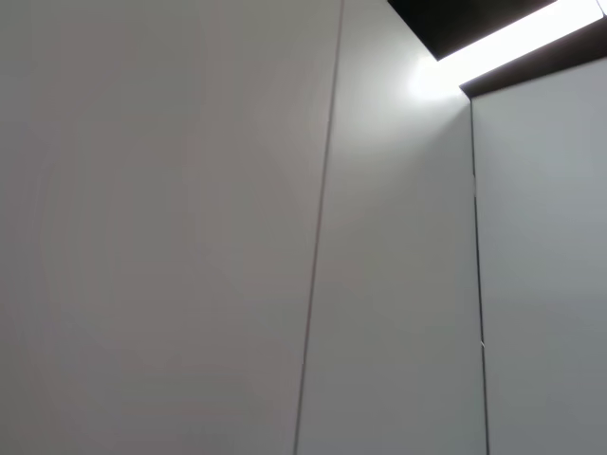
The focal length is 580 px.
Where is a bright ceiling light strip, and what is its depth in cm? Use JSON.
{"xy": [561, 18], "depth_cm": 221.8}
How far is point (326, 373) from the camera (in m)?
0.62
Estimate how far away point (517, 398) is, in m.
0.90
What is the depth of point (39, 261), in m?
0.41
